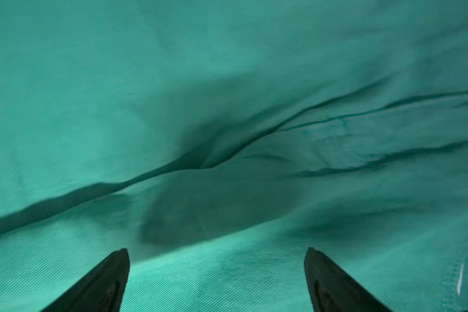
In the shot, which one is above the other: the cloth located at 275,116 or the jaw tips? the cloth located at 275,116
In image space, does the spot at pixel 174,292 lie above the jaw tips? no
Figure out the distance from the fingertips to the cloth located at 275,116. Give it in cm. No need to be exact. 9 centimeters
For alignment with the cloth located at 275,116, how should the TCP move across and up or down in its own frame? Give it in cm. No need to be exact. right 4 centimeters, up 5 centimeters
